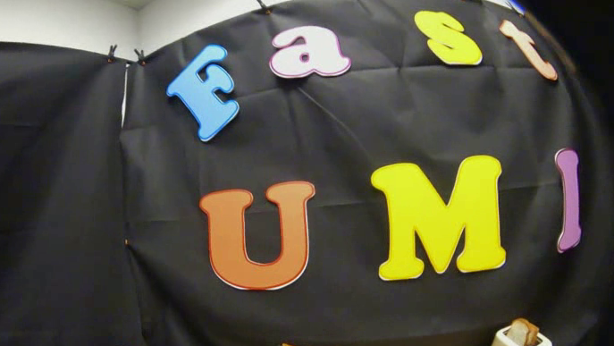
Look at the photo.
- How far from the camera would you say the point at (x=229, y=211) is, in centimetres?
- 71.7cm.
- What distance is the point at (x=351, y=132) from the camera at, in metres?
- 0.669m.
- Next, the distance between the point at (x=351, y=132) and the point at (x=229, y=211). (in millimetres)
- 387mm.
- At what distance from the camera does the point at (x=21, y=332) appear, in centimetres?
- 34.1cm.
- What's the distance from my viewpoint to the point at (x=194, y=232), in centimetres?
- 71.6cm.
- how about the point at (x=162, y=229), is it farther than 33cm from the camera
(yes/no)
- Yes.
